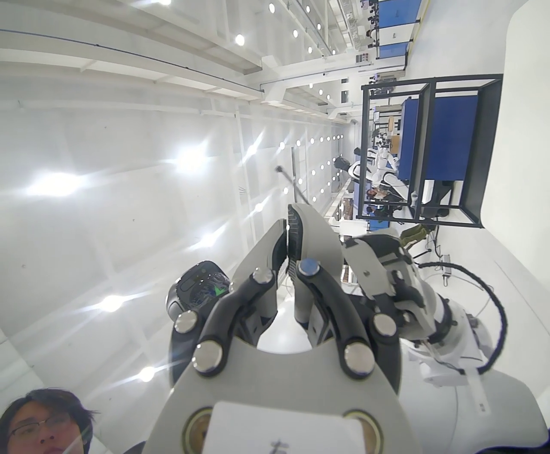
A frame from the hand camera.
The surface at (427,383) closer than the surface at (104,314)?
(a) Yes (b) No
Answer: a
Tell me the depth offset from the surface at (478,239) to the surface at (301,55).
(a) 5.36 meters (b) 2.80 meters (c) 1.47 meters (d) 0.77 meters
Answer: a
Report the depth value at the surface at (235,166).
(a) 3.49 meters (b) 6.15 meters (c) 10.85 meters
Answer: b
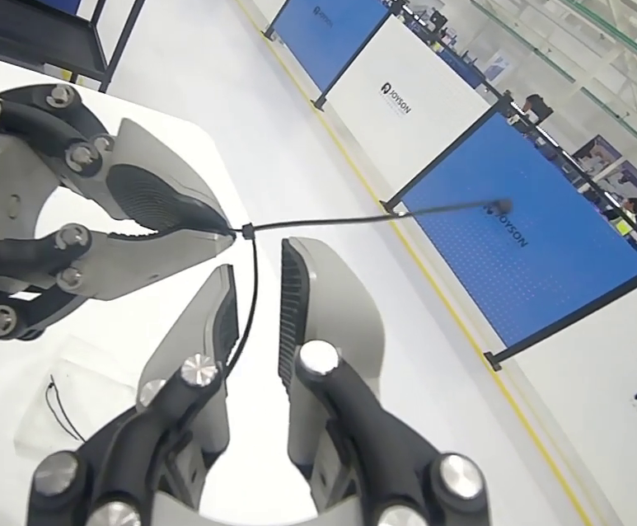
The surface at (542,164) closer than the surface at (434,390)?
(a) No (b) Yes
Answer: a
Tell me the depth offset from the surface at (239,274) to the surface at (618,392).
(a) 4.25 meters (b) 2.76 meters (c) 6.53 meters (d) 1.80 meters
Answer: d
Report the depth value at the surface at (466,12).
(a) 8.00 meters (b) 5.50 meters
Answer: b
